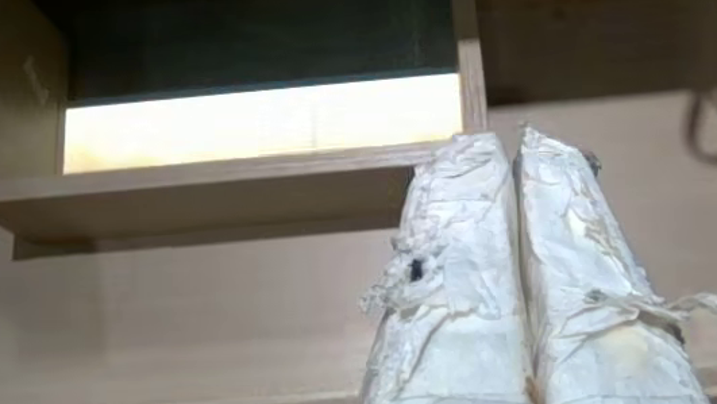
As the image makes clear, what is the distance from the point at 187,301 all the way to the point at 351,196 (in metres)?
0.180

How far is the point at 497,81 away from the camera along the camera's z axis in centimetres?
82.2

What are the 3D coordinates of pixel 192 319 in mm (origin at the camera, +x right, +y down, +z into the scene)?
(-145, 105, 782)

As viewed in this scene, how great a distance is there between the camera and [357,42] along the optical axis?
2.920 feet

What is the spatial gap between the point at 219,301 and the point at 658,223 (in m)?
0.397

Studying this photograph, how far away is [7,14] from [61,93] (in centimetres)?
10.8

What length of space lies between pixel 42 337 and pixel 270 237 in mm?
219

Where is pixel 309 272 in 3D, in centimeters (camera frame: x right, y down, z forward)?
(-4.2, 6.3, 78.2)

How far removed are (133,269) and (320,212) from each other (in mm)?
180

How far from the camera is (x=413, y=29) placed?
88.6cm

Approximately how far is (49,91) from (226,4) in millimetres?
199

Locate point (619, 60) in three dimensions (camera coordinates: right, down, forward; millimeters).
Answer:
(249, -135, 812)

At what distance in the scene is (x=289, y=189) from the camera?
0.718m

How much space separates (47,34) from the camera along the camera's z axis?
0.859m

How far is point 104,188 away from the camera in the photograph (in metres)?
0.701

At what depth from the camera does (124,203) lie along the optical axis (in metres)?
0.727

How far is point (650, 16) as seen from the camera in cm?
82.2

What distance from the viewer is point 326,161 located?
684 millimetres

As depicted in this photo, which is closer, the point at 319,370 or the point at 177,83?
the point at 319,370
